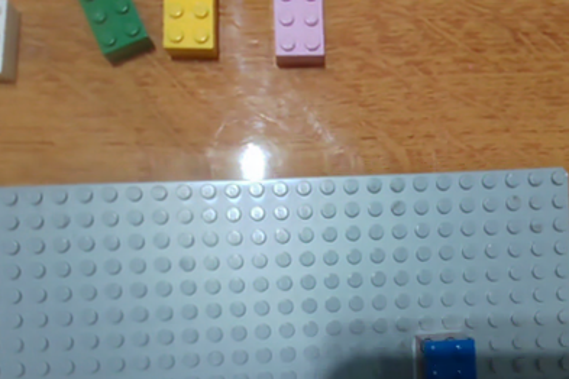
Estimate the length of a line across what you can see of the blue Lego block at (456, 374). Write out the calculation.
Real span ~ 1.5 cm
Edges: (426, 376), (475, 373)
Apparent span = sqrt((475 - 426)**2 + (376 - 373)**2) = 49 px
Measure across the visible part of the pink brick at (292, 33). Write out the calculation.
Real span ~ 1.6 cm
Edges: (275, 33), (323, 33)
Apparent span = 323 - 275 = 48 px
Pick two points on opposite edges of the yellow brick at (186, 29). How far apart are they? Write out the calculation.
Real span ~ 1.7 cm
Edges: (164, 29), (217, 29)
Apparent span = 217 - 164 = 53 px
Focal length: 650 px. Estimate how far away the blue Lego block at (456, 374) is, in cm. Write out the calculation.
Distance = focal length * real span / apparent span = 650 * 1.5 / 49 = 19.9 cm
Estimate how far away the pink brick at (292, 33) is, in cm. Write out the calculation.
Distance = focal length * real span / apparent span = 650 * 1.6 / 48 = 21.7 cm
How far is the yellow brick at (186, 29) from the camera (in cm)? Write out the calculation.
Distance = focal length * real span / apparent span = 650 * 1.7 / 53 = 20.8 cm
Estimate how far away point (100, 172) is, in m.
0.219
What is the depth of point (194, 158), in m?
0.221
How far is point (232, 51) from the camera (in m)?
0.223
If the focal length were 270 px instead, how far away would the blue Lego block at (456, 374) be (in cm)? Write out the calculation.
Distance = focal length * real span / apparent span = 270 * 1.5 / 49 = 8.3 cm
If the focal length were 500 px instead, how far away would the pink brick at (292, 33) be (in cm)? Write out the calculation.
Distance = focal length * real span / apparent span = 500 * 1.6 / 48 = 16.7 cm
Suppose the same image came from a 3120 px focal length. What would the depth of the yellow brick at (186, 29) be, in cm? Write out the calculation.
Distance = focal length * real span / apparent span = 3120 * 1.7 / 53 = 100.1 cm
